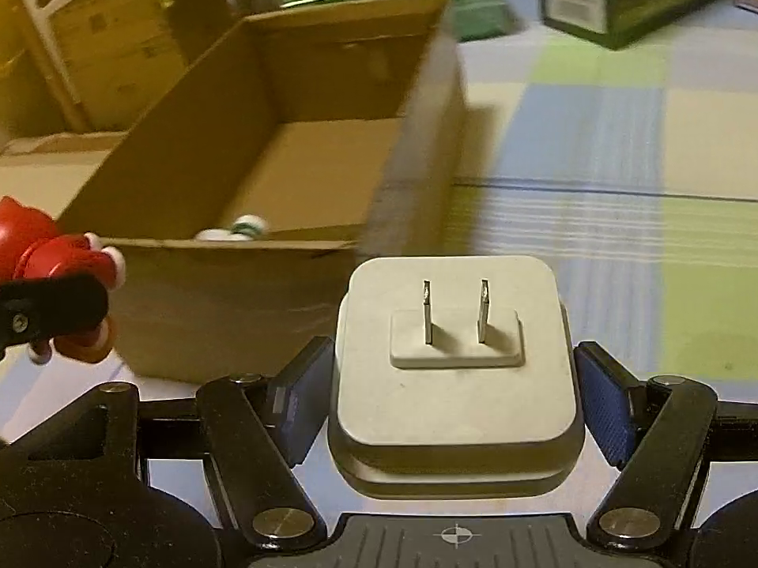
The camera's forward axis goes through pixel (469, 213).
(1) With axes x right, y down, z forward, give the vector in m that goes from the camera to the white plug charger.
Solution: (-0.001, 0.034, 0.117)
